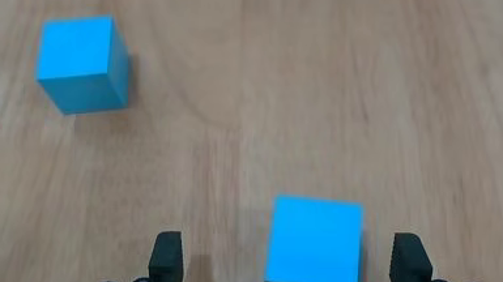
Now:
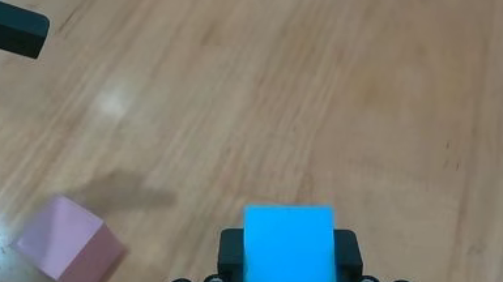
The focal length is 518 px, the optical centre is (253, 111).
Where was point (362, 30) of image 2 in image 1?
out of view
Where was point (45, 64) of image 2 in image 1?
out of view
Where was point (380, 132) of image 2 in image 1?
out of view
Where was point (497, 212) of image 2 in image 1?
out of view
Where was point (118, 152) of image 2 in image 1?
out of view
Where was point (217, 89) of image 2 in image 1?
out of view
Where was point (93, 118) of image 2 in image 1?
out of view
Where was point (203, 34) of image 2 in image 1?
out of view
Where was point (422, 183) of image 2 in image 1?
out of view
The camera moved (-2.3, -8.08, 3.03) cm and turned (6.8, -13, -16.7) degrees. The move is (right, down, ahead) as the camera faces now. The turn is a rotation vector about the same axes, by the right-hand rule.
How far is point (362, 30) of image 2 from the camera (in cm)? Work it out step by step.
Match in image 1: out of view, so can't triangulate
Depth ≈ 32.3 cm
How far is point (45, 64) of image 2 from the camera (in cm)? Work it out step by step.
Match in image 1: out of view, so can't triangulate
Depth ≈ 33.3 cm
